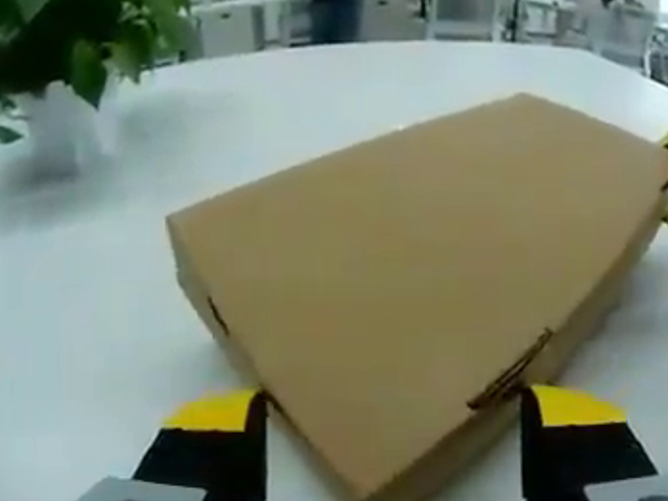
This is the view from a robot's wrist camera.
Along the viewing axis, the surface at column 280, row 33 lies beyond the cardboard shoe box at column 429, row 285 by two hundred sixty-nine centimetres.
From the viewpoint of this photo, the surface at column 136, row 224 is thirty-five centimetres away.
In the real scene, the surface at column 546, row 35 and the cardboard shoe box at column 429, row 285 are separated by four hundred sixty-three centimetres, point to point.
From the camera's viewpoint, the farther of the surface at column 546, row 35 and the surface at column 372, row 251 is the surface at column 546, row 35.
